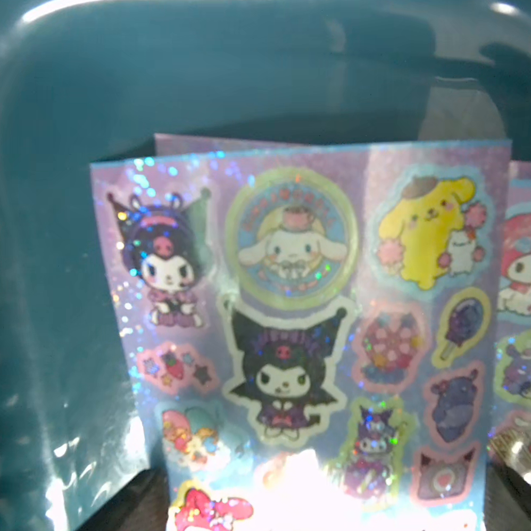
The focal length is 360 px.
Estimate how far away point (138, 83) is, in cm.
7.3
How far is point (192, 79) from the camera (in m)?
0.07
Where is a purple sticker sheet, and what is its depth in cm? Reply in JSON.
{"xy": [303, 275], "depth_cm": 7.6}
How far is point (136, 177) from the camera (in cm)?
7.1
